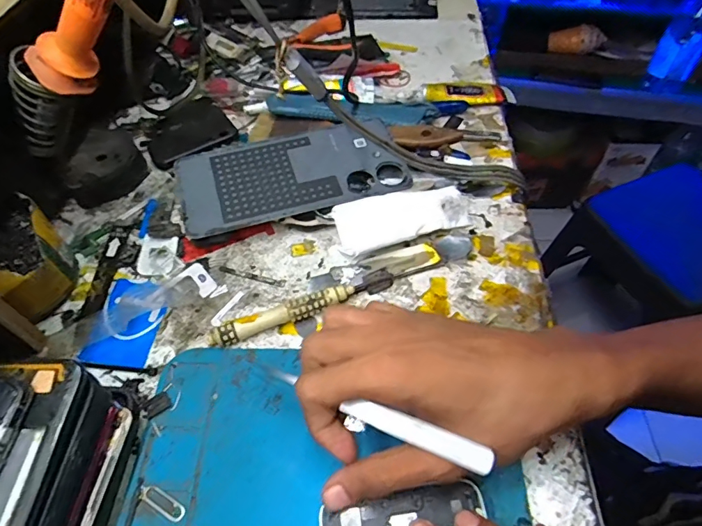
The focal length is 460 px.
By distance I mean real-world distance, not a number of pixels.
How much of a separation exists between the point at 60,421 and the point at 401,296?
0.194 m

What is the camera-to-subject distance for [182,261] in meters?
0.319

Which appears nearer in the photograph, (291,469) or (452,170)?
(291,469)

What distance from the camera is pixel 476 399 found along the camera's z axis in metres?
0.197

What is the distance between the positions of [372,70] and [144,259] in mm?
280

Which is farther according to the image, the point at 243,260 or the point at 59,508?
the point at 243,260

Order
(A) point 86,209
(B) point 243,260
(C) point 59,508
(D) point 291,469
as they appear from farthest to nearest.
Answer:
(A) point 86,209
(B) point 243,260
(D) point 291,469
(C) point 59,508

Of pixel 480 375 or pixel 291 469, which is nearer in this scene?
pixel 480 375

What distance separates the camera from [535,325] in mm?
281

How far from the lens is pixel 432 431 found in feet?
0.671

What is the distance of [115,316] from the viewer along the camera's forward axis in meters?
0.295

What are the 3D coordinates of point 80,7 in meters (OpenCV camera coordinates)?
(-0.134, -0.127, 0.229)

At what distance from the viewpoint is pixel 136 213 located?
352 millimetres

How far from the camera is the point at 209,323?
11.62 inches

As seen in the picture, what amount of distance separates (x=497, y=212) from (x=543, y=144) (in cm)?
104.8

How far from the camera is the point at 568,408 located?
0.649ft

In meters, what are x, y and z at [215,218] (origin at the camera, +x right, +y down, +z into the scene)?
(-0.093, -0.031, 0.318)

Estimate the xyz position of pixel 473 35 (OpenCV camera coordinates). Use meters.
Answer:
(0.134, -0.250, 0.507)

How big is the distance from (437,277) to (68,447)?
0.728ft

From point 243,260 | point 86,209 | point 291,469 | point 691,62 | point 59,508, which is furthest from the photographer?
point 691,62

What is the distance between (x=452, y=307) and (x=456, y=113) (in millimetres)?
209

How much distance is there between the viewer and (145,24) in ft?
1.116

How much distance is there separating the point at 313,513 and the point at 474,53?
0.456 metres
